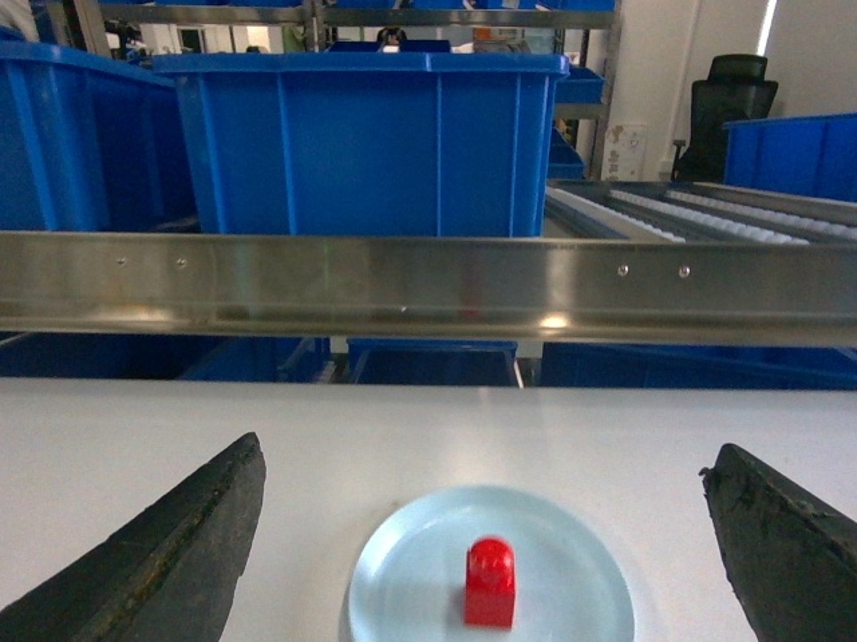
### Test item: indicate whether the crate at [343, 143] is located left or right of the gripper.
left

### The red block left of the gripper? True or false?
False

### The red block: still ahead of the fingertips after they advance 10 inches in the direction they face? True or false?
False

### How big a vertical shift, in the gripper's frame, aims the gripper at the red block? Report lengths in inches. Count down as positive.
+8.9

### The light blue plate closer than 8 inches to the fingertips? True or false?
False

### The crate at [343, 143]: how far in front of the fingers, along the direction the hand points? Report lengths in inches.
15.5

